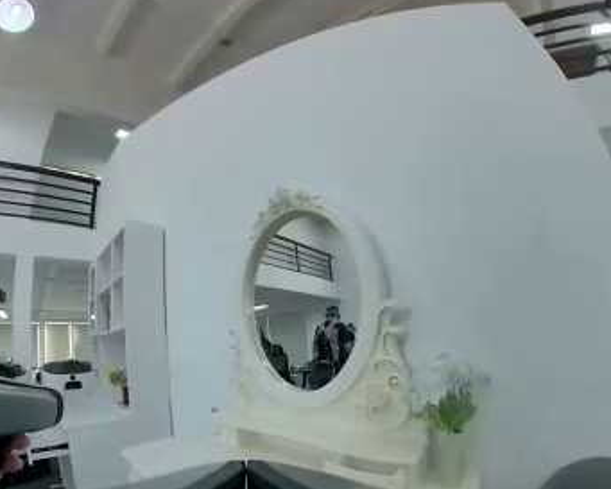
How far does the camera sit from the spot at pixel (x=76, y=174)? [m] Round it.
Looks like 3.12 m.
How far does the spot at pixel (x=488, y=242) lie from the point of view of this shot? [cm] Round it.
Depth: 61 cm.
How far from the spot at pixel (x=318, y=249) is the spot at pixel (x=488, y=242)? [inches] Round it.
My estimate is 19 in.
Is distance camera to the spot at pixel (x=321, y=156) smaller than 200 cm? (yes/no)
Yes.
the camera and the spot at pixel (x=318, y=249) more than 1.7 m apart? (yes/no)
No.
